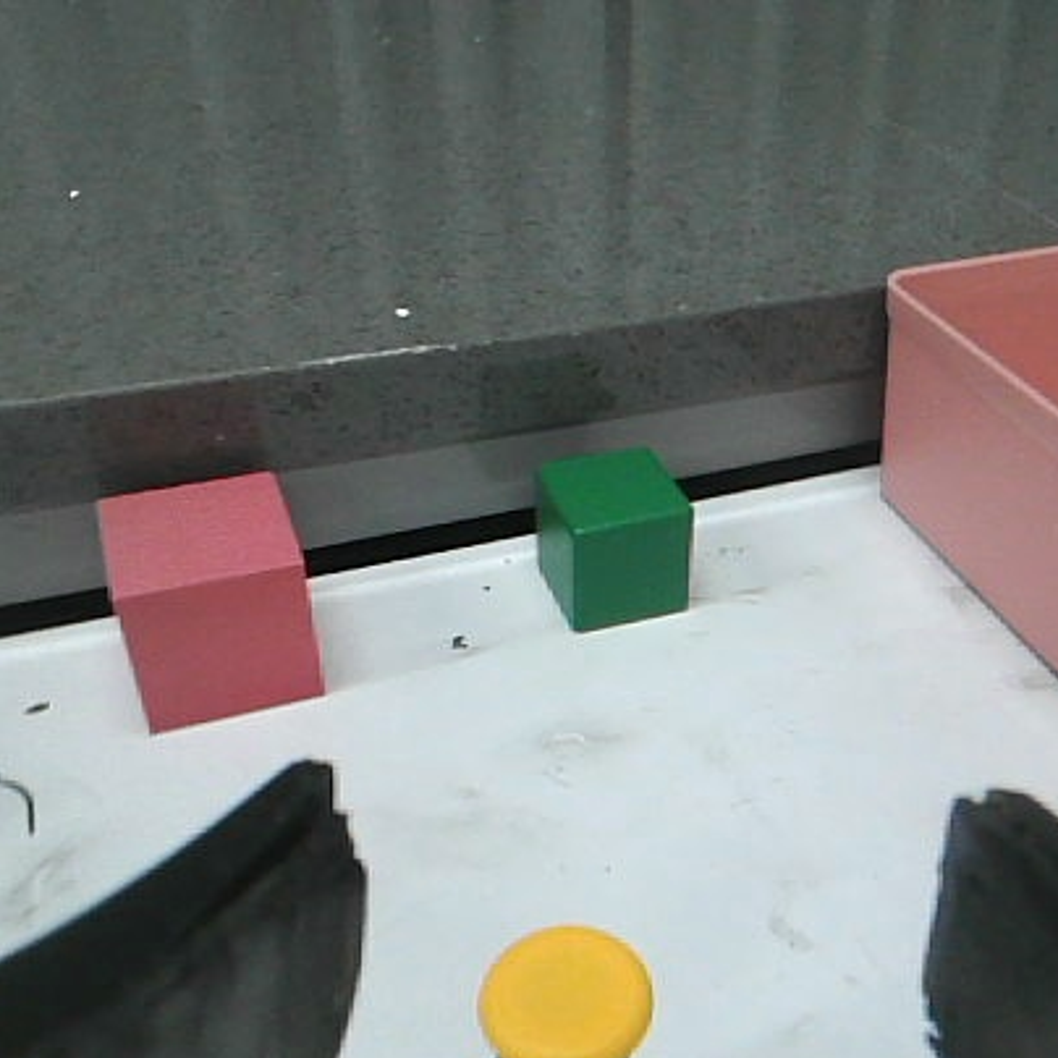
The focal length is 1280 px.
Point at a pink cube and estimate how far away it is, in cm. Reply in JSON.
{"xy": [205, 556], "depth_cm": 42.4}
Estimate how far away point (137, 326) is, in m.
0.477
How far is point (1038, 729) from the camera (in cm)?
46.1
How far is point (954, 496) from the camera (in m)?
0.515
